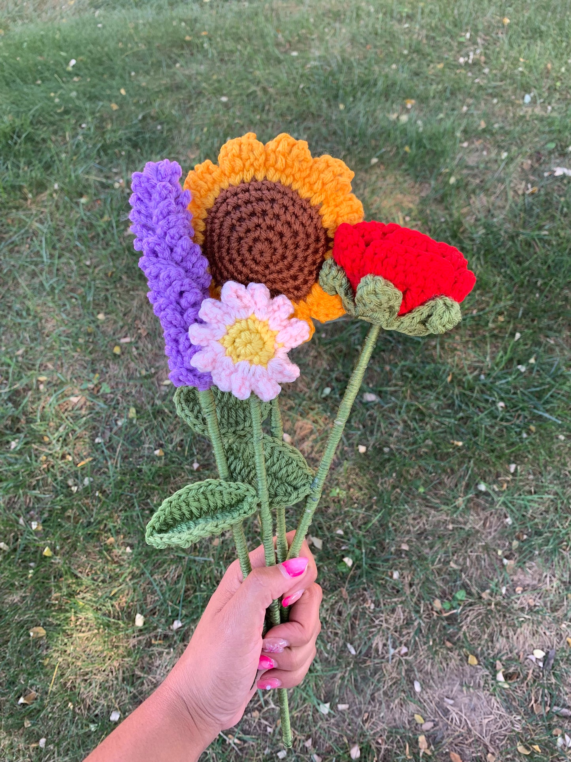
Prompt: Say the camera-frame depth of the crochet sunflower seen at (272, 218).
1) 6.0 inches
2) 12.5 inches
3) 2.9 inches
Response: 2) 12.5 inches

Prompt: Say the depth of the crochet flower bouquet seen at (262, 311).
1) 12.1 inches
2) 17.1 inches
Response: 1) 12.1 inches

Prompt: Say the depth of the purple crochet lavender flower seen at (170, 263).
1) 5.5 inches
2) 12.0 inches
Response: 2) 12.0 inches

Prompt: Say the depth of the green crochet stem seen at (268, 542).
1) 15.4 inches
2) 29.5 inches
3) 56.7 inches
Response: 1) 15.4 inches

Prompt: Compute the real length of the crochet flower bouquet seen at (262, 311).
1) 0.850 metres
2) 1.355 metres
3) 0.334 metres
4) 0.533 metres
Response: 3) 0.334 metres

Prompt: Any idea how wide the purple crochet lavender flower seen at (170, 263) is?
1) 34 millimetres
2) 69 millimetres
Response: 1) 34 millimetres

